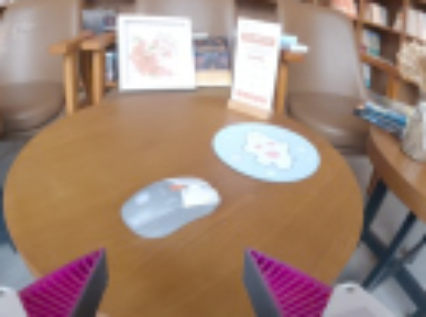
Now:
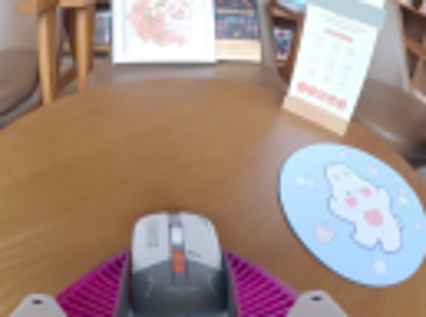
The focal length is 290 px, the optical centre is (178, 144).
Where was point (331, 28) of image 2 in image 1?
[252, 54]
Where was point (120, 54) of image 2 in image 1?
[125, 84]
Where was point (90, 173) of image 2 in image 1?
[113, 136]
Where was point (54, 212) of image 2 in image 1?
[95, 150]
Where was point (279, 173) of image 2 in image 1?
[213, 135]
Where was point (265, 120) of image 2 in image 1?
[214, 113]
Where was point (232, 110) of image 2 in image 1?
[194, 109]
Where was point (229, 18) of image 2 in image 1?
[206, 54]
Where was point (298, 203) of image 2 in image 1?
[223, 146]
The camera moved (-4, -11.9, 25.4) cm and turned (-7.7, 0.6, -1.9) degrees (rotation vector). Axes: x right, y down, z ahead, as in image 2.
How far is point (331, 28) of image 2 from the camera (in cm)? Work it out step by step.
Match in image 1: (252, 54)
Lens distortion: too large to triangulate
Estimated depth: about 32.0 cm
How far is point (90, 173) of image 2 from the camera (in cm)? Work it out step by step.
Match in image 1: (113, 136)
Lens distortion: small
Without the rotation = (113, 136) rotated by (7.7, -0.6, 1.9) degrees = (110, 94)
Disparity in y = 94 - 173 = -79 px
Pixels from centre = 94 - 144 = -50 px
Depth = (focal length * move down - pixels from centre * move ahead) / disparity = (290 * (-11.9) - (-50) * 25.4) / (-79) = (-3451 - (-1270)) / (-79) = -2181 / (-79) = 27.6 cm
